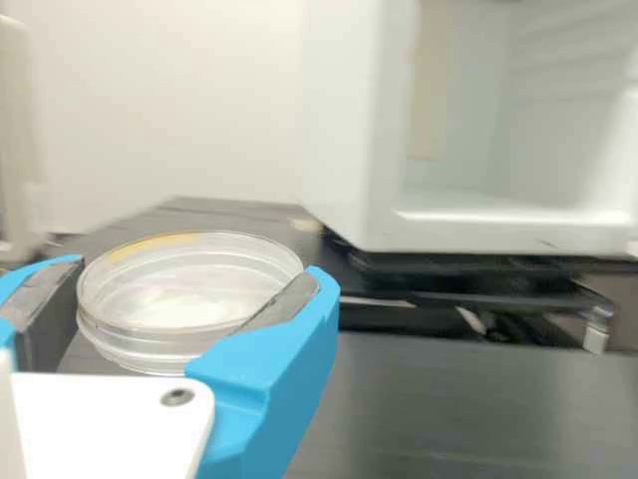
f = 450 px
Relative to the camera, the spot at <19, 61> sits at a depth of 405 mm.
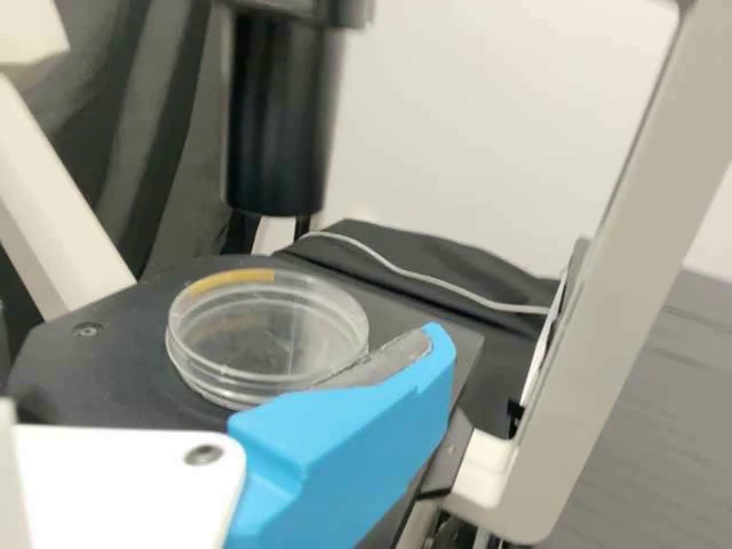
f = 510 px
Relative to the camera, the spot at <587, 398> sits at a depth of 149 mm.
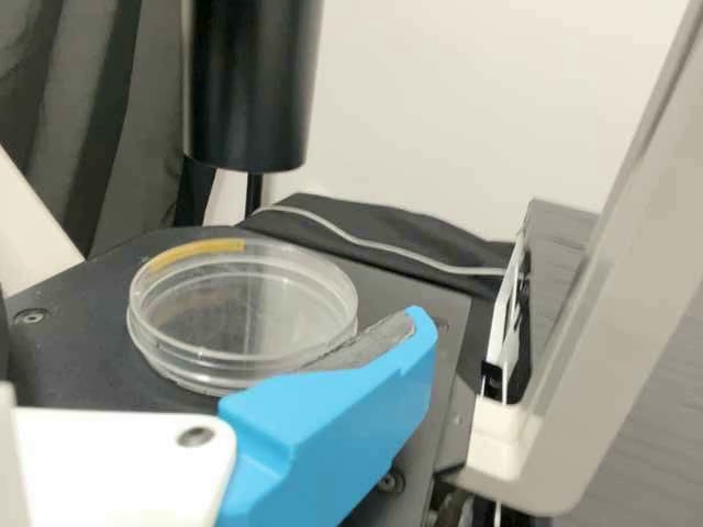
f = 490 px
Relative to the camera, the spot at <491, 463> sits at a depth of 147 mm.
